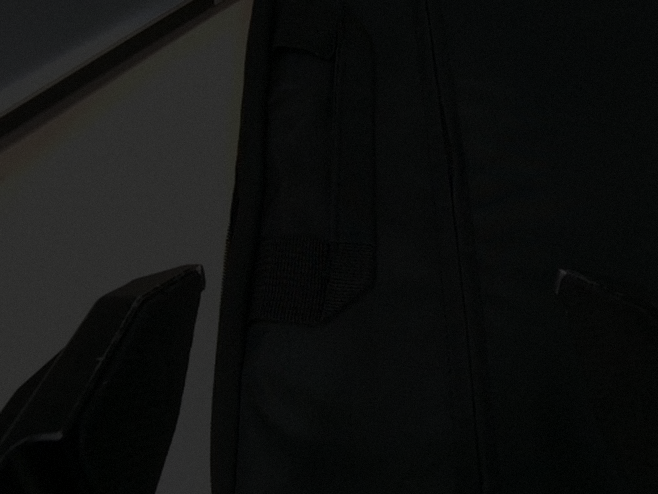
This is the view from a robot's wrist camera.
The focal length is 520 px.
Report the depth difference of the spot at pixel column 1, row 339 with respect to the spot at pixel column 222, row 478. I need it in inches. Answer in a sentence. From the viewpoint, the spot at pixel column 1, row 339 is farther than the spot at pixel column 222, row 478 by approximately 1.5 in.
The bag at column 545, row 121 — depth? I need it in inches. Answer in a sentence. The bag at column 545, row 121 appears at a camera distance of 8.6 in.
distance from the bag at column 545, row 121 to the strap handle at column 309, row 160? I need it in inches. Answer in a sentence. The distance from the bag at column 545, row 121 to the strap handle at column 309, row 160 is 4.0 in.
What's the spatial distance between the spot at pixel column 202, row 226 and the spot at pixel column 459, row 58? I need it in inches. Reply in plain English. Straight-line distance, the spot at pixel column 202, row 226 to the spot at pixel column 459, row 58: 5.5 in.
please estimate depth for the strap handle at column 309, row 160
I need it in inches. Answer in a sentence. Judging by eye, the strap handle at column 309, row 160 is 8.5 in from the camera.
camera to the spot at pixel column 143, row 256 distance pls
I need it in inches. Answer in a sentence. The image puts the spot at pixel column 143, row 256 at a depth of 8.8 in.
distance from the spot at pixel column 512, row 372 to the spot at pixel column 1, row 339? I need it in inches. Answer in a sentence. From the spot at pixel column 512, row 372 to the spot at pixel column 1, row 339 it is 7.7 in.
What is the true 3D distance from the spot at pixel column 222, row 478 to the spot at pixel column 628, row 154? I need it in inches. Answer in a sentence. Taking depth into account, the spot at pixel column 222, row 478 and the spot at pixel column 628, row 154 are 7.8 in apart.
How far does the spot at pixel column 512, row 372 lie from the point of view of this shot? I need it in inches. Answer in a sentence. Judging by eye, the spot at pixel column 512, row 372 is 6.7 in from the camera.
